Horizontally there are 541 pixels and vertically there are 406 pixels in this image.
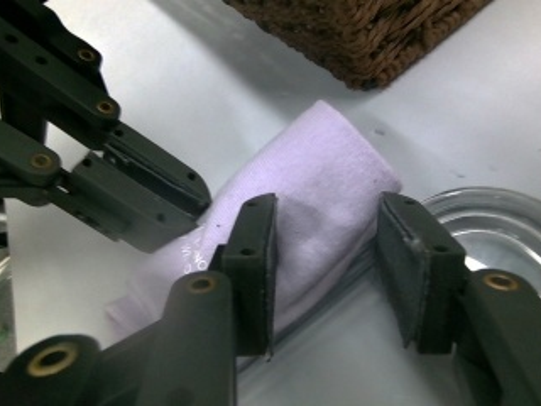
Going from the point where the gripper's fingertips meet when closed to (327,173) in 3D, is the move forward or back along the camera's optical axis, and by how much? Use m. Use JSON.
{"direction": "back", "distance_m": 0.020}

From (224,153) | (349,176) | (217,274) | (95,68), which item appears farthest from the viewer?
(224,153)

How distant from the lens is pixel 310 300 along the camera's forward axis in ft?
0.34

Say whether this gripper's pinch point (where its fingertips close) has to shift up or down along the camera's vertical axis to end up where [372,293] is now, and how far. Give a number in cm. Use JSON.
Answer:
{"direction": "down", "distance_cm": 1.9}

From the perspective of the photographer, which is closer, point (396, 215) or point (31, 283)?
point (396, 215)

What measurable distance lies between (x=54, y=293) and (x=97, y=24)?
0.24 meters

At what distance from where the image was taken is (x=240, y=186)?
9.8cm

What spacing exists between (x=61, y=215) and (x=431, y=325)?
19.0 cm

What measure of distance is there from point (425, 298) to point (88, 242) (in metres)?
0.16

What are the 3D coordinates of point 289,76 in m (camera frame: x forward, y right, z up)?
(0.179, 0.010, 0.062)

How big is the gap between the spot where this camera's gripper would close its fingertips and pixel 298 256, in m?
0.02

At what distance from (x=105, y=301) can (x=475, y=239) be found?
14.1 cm

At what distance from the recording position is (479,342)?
59mm

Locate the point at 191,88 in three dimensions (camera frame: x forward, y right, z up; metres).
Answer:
(0.208, -0.044, 0.064)

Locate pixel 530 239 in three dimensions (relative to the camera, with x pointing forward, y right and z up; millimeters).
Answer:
(99, 74, -10)

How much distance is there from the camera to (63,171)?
0.354 feet

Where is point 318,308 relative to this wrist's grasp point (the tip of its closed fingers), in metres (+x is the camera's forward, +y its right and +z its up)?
(0.004, -0.001, -0.025)

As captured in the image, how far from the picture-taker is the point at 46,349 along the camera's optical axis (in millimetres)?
58

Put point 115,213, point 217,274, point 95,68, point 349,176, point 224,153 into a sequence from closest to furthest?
point 217,274 → point 349,176 → point 115,213 → point 95,68 → point 224,153

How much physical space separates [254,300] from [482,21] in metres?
0.15

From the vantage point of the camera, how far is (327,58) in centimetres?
15.9

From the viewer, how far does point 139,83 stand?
23.4cm

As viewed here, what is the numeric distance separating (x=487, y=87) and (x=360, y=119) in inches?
1.88

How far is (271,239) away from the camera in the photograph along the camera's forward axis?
0.266 ft

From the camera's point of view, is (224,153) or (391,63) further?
(224,153)

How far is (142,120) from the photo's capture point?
0.21 metres

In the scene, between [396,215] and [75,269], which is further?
[75,269]
